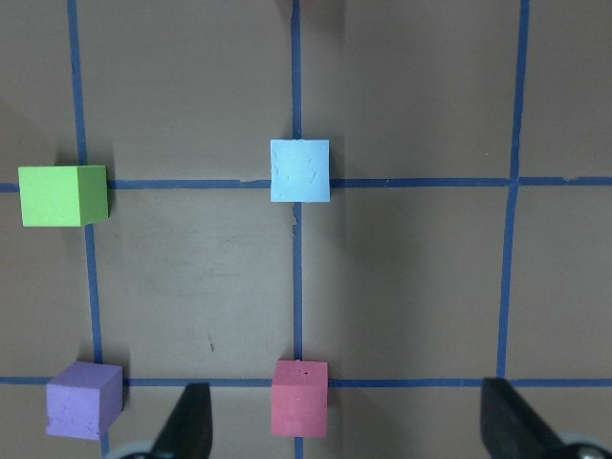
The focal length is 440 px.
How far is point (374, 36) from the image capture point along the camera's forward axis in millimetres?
471

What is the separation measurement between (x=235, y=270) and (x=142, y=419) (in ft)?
0.74

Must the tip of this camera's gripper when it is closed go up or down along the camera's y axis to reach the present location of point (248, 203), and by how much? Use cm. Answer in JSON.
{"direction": "up", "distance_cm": 8.7}

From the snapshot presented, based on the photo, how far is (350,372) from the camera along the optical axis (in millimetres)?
529

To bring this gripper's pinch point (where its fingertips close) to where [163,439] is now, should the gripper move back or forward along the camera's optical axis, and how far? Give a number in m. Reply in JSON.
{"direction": "back", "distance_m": 0.049}

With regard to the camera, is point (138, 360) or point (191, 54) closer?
point (191, 54)

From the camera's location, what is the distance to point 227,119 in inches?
19.22

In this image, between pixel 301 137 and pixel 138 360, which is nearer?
pixel 301 137

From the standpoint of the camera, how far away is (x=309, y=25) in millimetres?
471

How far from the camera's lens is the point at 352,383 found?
532 mm

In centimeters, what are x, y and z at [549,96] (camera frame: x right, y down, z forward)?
(25.8, -14.3, 47.6)

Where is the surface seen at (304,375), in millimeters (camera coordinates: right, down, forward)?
(-6, 165, 498)

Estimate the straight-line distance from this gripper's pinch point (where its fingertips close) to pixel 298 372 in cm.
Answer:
36.0

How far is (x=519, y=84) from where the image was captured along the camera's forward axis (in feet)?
1.56

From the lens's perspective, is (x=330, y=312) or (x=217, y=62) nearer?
(x=217, y=62)

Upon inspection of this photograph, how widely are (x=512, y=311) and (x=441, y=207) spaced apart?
15.0 cm

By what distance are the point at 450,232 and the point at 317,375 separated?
0.723 ft

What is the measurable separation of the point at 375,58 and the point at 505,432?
0.42 meters

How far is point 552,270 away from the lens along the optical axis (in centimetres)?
50.5

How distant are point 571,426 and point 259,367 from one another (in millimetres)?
384

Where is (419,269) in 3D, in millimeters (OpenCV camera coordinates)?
(125, 47, 509)

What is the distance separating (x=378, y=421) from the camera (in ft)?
1.77

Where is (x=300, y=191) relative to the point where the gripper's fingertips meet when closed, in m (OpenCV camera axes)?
(-0.022, -0.096, 0.293)

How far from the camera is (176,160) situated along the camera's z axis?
0.50m

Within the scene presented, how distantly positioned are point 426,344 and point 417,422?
0.327 feet
